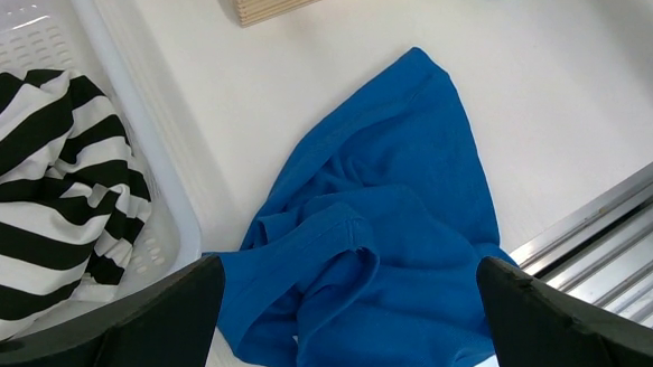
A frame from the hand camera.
Estimate how far the white basket at 43,35 sits to the left or right of the gripper tips. I need it in inches. Answer in JSON. Positive means right.

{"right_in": -11.6}

How far should I advance the hand so its fingertips are level with the striped cloth at 75,208 in inches? Answer in JSON.

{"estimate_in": 4.3}

Does the striped cloth at 75,208 lie on the left-hand or right-hand side of the gripper? Answer in JSON.

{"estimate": "left"}

